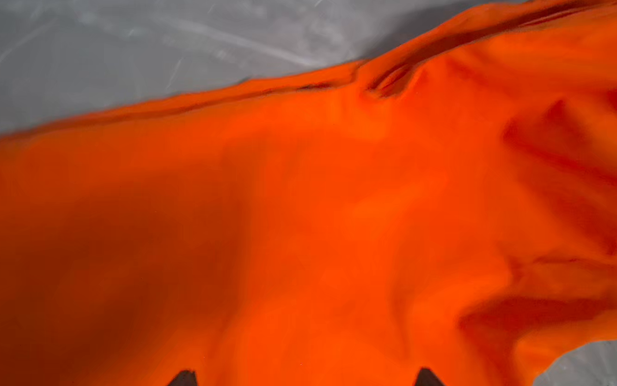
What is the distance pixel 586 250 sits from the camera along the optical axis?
23.3 centimetres

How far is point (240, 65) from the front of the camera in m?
0.245

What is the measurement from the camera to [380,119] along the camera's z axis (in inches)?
10.01

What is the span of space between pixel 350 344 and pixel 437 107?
0.604 ft

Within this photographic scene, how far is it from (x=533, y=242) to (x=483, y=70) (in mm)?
132

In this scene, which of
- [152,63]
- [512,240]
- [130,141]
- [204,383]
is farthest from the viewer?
[512,240]

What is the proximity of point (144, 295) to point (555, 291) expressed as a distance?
0.287 metres

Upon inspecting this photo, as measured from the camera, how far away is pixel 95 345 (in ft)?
0.531

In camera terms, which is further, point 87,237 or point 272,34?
point 272,34

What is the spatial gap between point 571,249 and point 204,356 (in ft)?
0.898

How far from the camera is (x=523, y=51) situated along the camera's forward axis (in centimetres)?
21.0

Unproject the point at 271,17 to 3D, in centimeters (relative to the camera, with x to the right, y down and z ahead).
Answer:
(-3.1, -13.8, 27.0)

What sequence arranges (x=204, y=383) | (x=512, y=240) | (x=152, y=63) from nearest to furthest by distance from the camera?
(x=204, y=383) → (x=152, y=63) → (x=512, y=240)

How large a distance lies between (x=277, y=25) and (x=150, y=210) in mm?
176

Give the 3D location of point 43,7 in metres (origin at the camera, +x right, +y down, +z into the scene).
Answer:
(-0.176, -0.115, 0.211)

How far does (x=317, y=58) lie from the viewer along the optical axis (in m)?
0.272

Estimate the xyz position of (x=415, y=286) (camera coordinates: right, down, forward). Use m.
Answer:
(0.076, 0.063, 0.217)

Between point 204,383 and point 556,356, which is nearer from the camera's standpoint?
point 204,383

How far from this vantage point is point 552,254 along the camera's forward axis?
0.788 ft

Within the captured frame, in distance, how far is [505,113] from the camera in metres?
0.248

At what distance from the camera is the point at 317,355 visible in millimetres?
185

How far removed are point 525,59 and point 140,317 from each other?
286 millimetres

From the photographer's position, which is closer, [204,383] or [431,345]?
[204,383]
